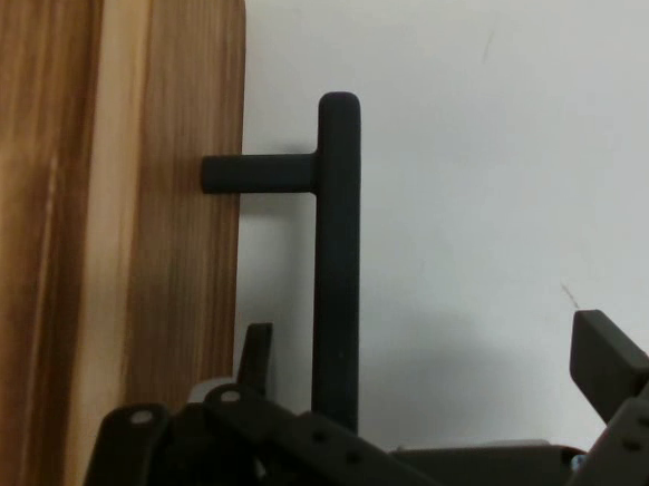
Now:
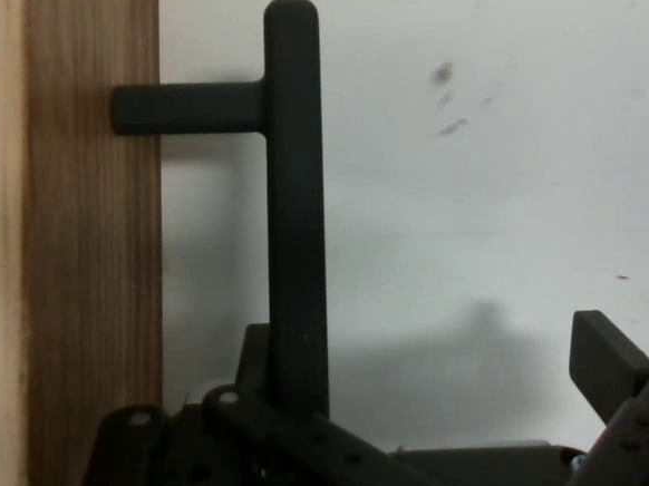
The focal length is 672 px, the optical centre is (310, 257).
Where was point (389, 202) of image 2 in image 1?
out of view
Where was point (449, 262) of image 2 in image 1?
out of view
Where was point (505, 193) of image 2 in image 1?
out of view
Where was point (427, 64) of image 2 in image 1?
out of view
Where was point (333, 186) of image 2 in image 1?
out of view
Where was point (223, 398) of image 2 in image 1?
on the gripper
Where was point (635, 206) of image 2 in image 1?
out of view
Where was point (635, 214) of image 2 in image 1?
out of view
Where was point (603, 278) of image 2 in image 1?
out of view
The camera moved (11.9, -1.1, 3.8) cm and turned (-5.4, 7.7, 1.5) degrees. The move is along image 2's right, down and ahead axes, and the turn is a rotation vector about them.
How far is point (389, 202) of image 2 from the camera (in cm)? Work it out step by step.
Match in image 1: out of view, so can't triangulate
Estimated depth ≈ 23.7 cm
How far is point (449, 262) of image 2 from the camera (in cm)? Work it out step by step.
Match in image 1: out of view, so can't triangulate
Estimated depth ≈ 23.4 cm
